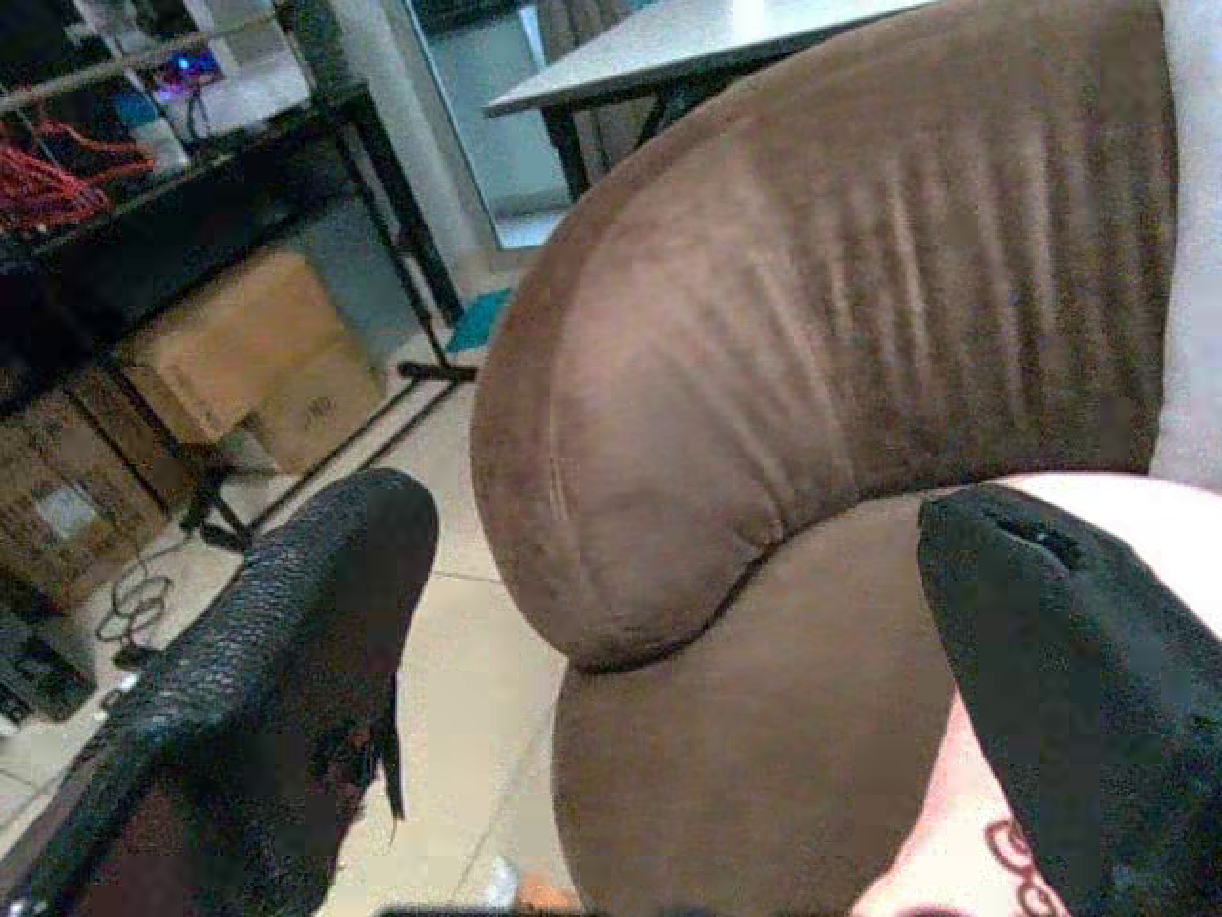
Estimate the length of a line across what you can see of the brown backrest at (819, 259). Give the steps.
Real size ~ 37.6 cm
Edges: (750, 79), (907, 490)
Apparent size = sqrt((907 - 750)**2 + (490 - 79)**2) = 440 px
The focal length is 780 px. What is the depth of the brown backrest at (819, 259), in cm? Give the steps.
Depth = focal length * real size / apparent size = 780 * 37.6 / 440 = 66.7 cm
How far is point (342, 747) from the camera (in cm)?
7.3
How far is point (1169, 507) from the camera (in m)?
0.419
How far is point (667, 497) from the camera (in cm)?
58.1
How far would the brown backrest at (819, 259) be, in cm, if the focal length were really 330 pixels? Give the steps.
Depth = focal length * real size / apparent size = 330 * 37.6 / 440 = 28.2 cm
